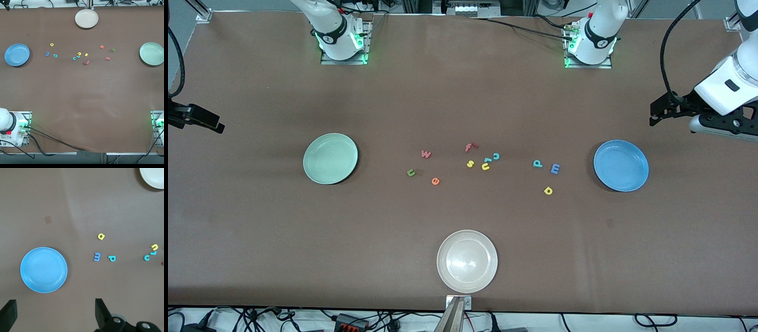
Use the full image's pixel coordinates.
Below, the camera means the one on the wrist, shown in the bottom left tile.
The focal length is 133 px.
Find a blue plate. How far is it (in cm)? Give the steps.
Location: (43, 270)
Opposite edges: (20, 270), (67, 270)
Span in pixels = 67 − 20 = 47 px
True span ≈ 19.8 cm
Distance = focal length × true span ÷ span in pixels = 133 × 19.8 ÷ 47 = 56.0 cm
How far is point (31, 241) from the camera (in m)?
0.567
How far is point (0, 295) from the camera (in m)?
0.593
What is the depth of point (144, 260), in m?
0.579
